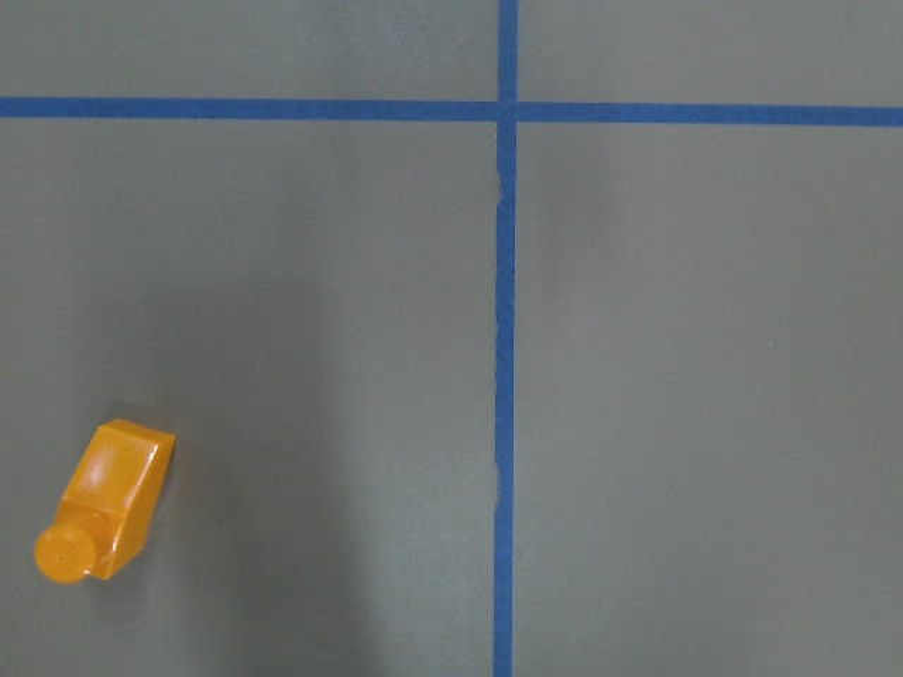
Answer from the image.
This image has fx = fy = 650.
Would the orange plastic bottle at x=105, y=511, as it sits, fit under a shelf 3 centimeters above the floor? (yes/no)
no
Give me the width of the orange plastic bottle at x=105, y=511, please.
roughly 4.5 centimeters
